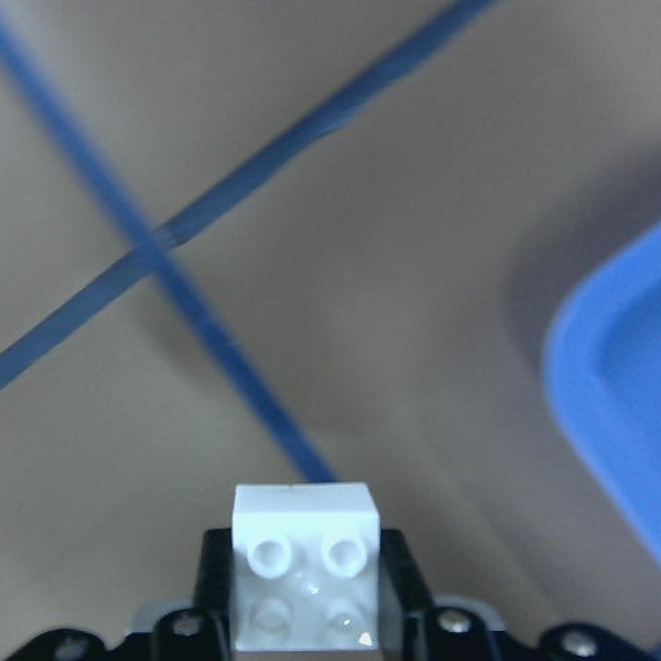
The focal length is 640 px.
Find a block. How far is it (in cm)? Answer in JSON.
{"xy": [303, 537], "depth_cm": 14.3}
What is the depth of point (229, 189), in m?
0.23
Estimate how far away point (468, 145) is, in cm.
22.7
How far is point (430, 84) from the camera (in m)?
0.23
